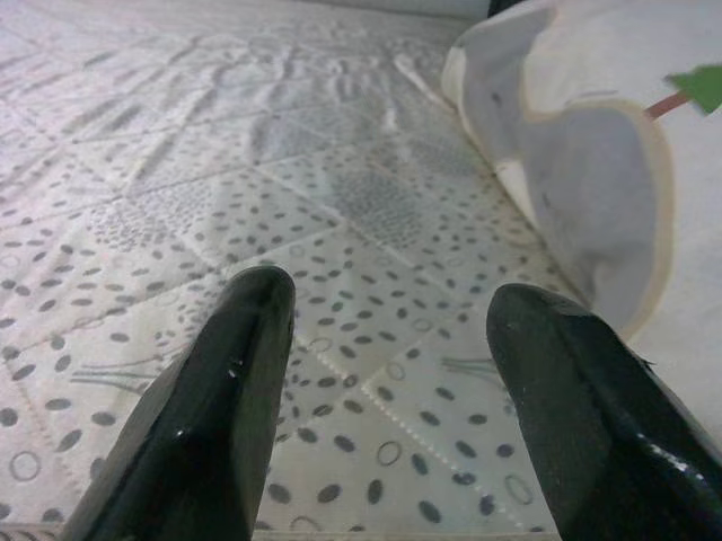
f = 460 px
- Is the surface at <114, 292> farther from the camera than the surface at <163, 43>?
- no
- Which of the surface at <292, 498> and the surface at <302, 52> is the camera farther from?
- It would be the surface at <302, 52>.
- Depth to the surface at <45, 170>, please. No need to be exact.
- It's roughly 32 cm from the lens.
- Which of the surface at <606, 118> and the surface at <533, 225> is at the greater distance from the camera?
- The surface at <533, 225>.
